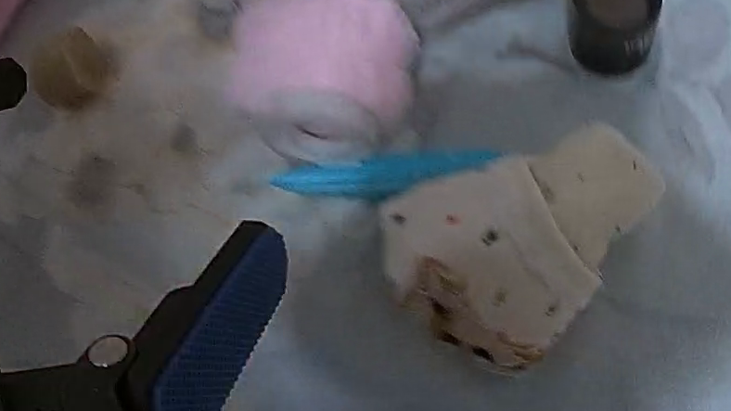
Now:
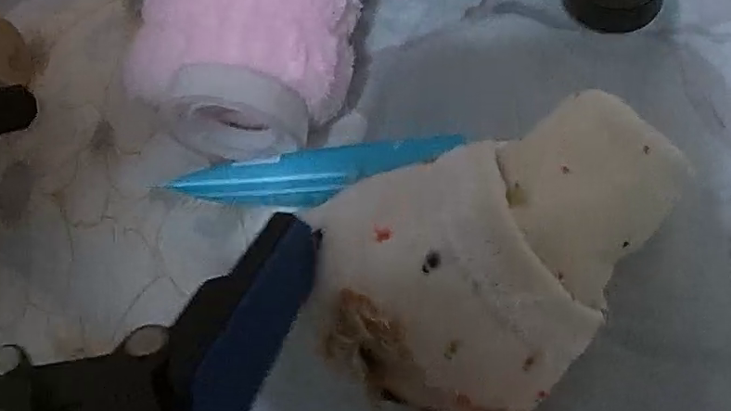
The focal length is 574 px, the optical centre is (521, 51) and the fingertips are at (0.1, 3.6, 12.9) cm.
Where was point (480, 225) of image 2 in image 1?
[524, 213]
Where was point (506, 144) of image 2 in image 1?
[534, 158]
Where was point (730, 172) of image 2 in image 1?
[695, 185]
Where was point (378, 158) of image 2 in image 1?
[438, 164]
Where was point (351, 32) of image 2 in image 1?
[412, 67]
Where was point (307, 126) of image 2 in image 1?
[378, 139]
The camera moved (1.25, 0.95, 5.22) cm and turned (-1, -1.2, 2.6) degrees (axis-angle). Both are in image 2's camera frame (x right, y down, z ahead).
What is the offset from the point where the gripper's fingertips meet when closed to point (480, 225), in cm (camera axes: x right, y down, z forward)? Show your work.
In image 1: (524, 213)
Lens distortion: small
Without the rotation = (524, 213) rotated by (1, 1.2, -2.6) degrees = (543, 202)
Shift in x = 543 - 480 = 63 px
Pixels from centre = 543 - 521 = 22 px
Depth = (focal length * move right - pixels from centre * move ahead) / shift = (574 * 1.25 - 22 * 5.22) / 63 = (717.5 - 114.84) / 63 = 602.66 / 63 = 9.6 cm
Right of the camera = (x - centre x) * depth / focal length = (480 - 521) * 9.6 / 574 = -0.7 cm
Down from the camera = (y - centre y) * depth / focal length = (225 - 51) * 9.6 / 574 = 2.9 cm
From the fingertips = (right, down, depth) - fingertips = (-0.7, 2.9, 9.6) - (0.1, 3.6, 12.9) = (-0.8, -0.7, -3.3) cm
Between the fingers? maybe
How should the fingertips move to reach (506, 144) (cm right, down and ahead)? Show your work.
In image 1: (534, 158)
Lens distortion: small
Without the rotation = (534, 158) rotated by (1, 1.2, -2.6) degrees = (551, 147)
Shift in x = 551 - 506 = 45 px
Pixels from centre = 551 - 521 = 30 px
Depth = (focal length * move right - pixels from centre * move ahead) / shift = (574 * 1.25 - 30 * 5.22) / 45 = (717.5 - 156.6) / 45 = 560.9 / 45 = 12.5 cm
Right of the camera = (x - centre x) * depth / focal length = (506 - 521) * 12.5 / 574 = -0.3 cm
Down from the camera = (y - centre y) * depth / focal length = (144 - 51) * 12.5 / 574 = 2.0 cm
From the fingertips = (right, down, depth) - fingertips = (-0.3, 2.0, 12.5) - (0.1, 3.6, 12.9) = (-0.4, -1.6, -0.4) cm
Between the fingers? maybe
